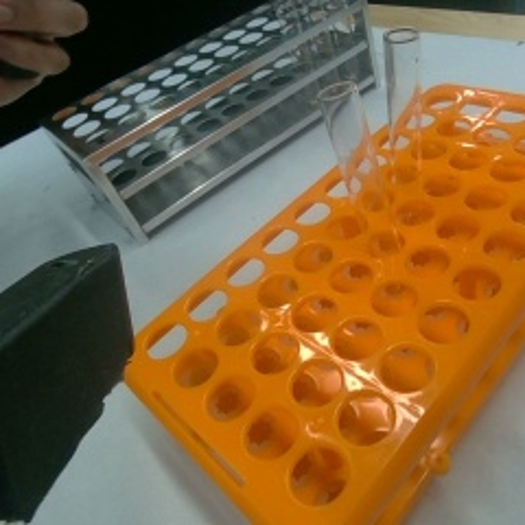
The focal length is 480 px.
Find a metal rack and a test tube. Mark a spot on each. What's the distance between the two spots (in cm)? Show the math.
Metal rack: pixel (165, 134), depth ≈ 31.0 cm
Test tube: pixel (403, 38), depth ≈ 19.1 cm
Offset in the image plane ≈ 13.7 cm
Depth offset = 31.0 - 19.1 = 11.9 cm
Distance = sqrt(offset in the image plane^2 + depth offset^2) = sqrt(13.7^2 + 11.9^2) = 18.1 cm
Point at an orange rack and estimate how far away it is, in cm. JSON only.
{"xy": [316, 370], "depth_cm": 17.1}
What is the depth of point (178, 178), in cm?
33.0
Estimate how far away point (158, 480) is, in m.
0.21
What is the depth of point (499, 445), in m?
0.18
